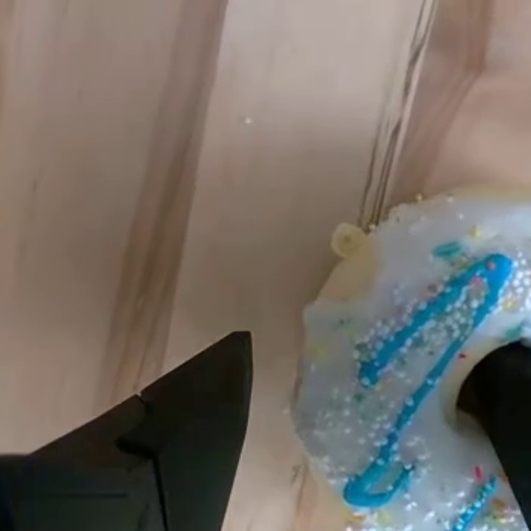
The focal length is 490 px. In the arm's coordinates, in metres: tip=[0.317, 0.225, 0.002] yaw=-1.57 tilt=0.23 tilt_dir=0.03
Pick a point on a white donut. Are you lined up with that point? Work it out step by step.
White donut: pixel (430, 366)
Where the gripper would land: (369, 349)
Offset right in the picture ≈ 0.009 m
Offset up in the picture ≈ 0.004 m
Picture right, in the arm's axes = (cos(yaw), sin(yaw)) = (cos(-1.57), sin(-1.57)) = (0.001, -1.000)
Picture up, in the arm's axes = (-sin(yaw), cos(yaw)) = (1.000, 0.001)
Move = offset right × picture right + offset up × picture up = 0.009 × (0.001, -1.000) + 0.004 × (1.000, 0.001) = (0.004, -0.009) m
Goal = tip + move = (0.317, 0.225) + (0.004, -0.009) = (0.321, 0.216) m
Length of the move = √(0.004² + (-0.009)²) = 0.010 m
Lined up (within 0.02 m)? 0.010 < 0.02, so yes
